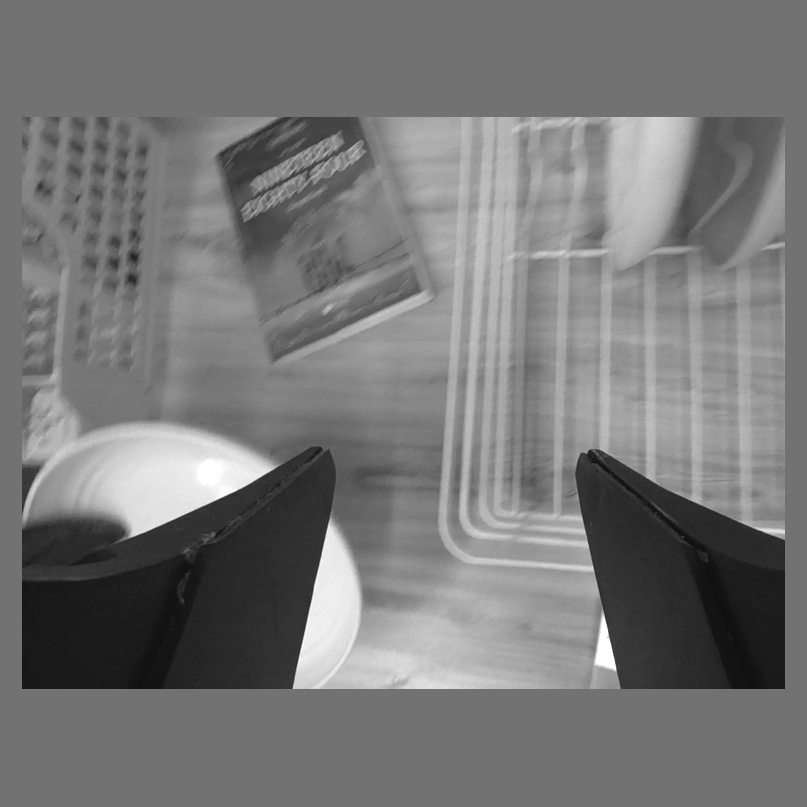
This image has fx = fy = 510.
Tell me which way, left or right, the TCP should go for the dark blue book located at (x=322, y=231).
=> left
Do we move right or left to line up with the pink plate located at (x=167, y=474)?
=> left
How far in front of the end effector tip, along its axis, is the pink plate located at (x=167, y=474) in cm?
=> 7.5
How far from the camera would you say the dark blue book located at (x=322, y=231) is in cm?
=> 42.9
